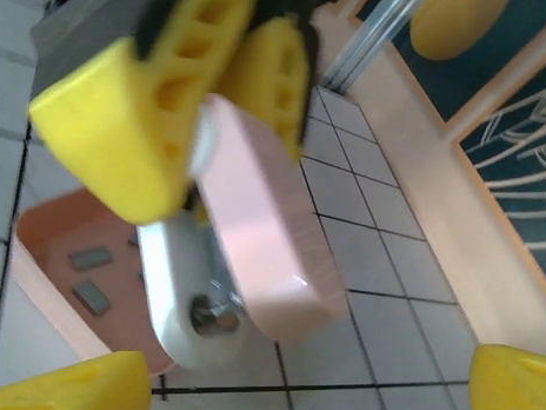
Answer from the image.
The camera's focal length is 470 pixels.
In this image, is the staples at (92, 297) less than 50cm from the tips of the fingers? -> Yep.
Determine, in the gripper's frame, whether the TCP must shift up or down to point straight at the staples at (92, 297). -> Down.
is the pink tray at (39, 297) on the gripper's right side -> Nope.
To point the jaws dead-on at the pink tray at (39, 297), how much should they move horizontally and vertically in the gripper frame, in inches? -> 6in left, then 4in down.
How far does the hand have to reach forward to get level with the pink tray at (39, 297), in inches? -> 6in.
